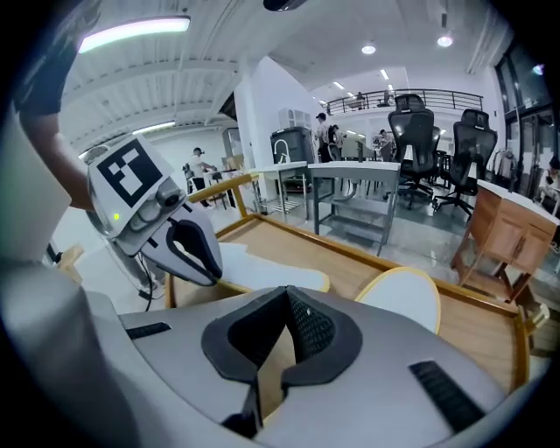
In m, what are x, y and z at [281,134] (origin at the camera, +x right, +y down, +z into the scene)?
(-0.078, -1.342, 1.756)

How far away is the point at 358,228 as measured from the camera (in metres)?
1.194

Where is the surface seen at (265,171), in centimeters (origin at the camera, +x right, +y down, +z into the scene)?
(-25.5, -63.7, 154.2)

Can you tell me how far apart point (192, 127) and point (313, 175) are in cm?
504.9

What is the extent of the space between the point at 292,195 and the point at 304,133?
0.967 metres

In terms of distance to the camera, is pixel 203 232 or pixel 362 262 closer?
pixel 203 232

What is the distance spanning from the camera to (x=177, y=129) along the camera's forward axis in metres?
3.053

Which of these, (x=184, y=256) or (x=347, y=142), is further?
(x=347, y=142)

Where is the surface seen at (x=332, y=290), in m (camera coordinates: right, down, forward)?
(0.063, 0.093, 0.168)

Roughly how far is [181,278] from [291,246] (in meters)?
0.198

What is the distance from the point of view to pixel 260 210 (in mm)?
2139

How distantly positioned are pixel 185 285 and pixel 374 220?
4.810 feet

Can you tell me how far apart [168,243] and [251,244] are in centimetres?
18.6

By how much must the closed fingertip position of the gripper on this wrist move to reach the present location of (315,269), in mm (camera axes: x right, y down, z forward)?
(54, 21, 100)

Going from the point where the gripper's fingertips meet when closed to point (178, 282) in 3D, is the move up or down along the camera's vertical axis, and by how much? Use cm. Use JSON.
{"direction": "down", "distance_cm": 6.9}

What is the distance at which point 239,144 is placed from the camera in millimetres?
3121

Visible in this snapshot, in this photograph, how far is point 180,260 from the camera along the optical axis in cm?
13.1

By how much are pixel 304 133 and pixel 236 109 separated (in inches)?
67.16

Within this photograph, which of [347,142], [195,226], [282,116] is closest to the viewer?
[195,226]

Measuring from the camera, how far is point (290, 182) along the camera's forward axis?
2009 mm

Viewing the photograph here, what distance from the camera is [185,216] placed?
0.149 m

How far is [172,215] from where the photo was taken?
136 millimetres

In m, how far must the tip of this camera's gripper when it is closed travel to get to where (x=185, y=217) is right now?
0.147

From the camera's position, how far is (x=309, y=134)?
1.796 m

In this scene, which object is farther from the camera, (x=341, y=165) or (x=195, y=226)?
(x=341, y=165)

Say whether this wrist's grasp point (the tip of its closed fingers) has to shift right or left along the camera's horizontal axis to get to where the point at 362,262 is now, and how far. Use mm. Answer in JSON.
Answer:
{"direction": "right", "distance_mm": 130}

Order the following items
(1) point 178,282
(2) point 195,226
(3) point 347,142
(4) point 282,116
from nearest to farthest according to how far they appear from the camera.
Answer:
(2) point 195,226 < (1) point 178,282 < (3) point 347,142 < (4) point 282,116
